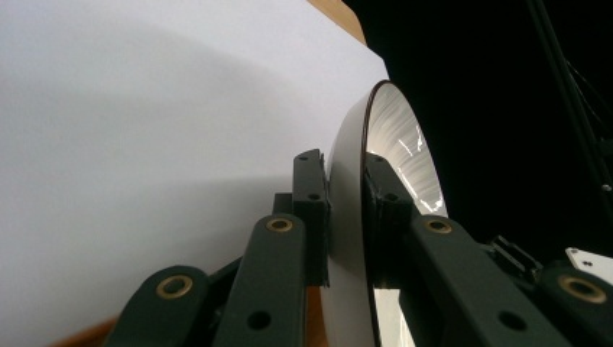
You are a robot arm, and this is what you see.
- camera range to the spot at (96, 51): 13.5 cm
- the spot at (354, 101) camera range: 38.7 cm
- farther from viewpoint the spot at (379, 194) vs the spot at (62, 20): the spot at (62, 20)
